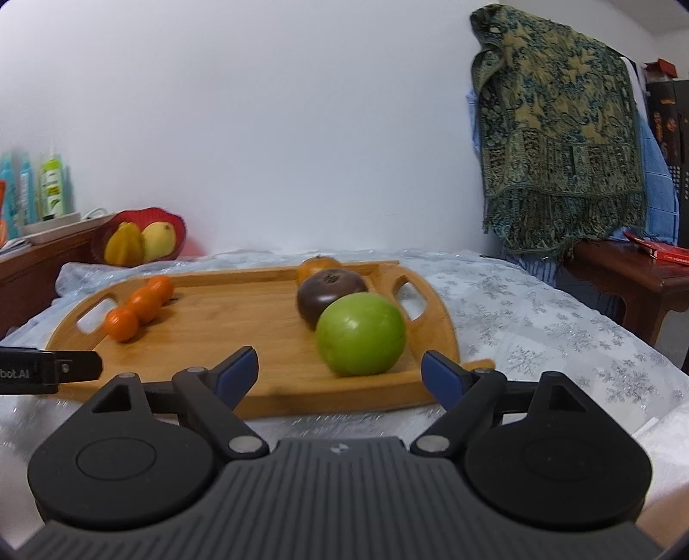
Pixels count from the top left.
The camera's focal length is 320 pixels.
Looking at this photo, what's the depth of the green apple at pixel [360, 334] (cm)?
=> Looks like 18.9cm.
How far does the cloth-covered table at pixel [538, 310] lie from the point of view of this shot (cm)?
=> The depth is 32.6cm.
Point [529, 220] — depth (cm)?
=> Its depth is about 59.3cm.
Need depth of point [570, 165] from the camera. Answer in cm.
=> I'd estimate 59.9cm.
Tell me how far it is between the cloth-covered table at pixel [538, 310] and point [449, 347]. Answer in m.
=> Just about 0.194m.
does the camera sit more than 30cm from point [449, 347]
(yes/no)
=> No.
